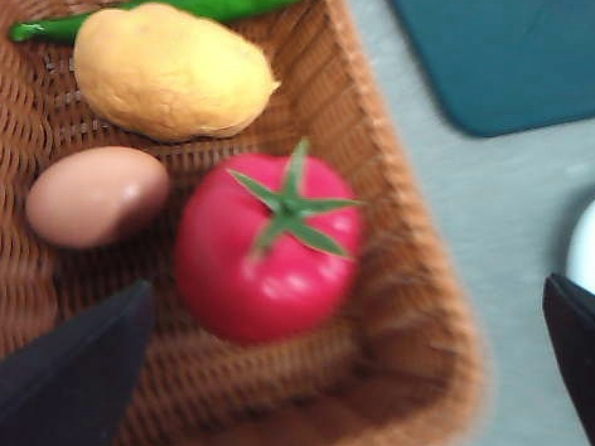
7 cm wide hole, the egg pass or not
yes
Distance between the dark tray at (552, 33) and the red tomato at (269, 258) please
31.7 cm
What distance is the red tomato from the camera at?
22.0 cm
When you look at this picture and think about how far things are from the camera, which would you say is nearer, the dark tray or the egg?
the egg
